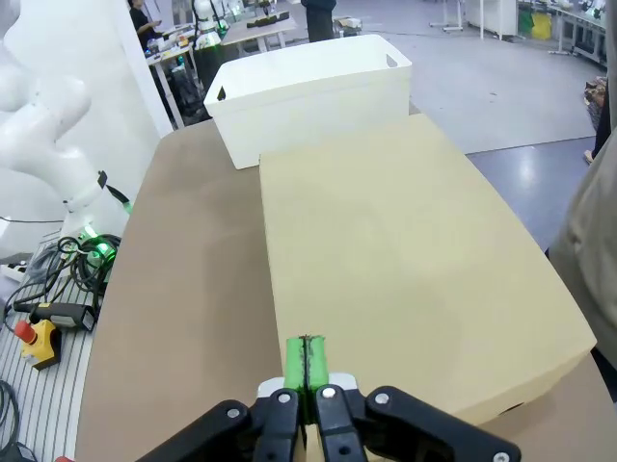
Does the surface at (x=466, y=137) or the surface at (x=542, y=313) sit farther from the camera?
Answer: The surface at (x=466, y=137).
Does the camera see the surface at (x=547, y=87) at a greater distance than the surface at (x=428, y=337)? Yes or no?
Answer: Yes.
If you measured straight from the surface at (x=521, y=170) to the surface at (x=428, y=337) with a ruler, what would you get?
Answer: 2.22 meters.
the surface at (x=5, y=242) further from lens than the surface at (x=481, y=59)
Yes or no?
Answer: No.
Tell me the distance between the camera and the surface at (x=521, y=170).
Answer: 1.94 meters.
dist the surface at (x=542, y=313) to the surface at (x=5, y=242)?
Answer: 2.62 meters.
How much is the distance from the surface at (x=466, y=137) to the surface at (x=547, y=87)?
Answer: 1.62 meters.
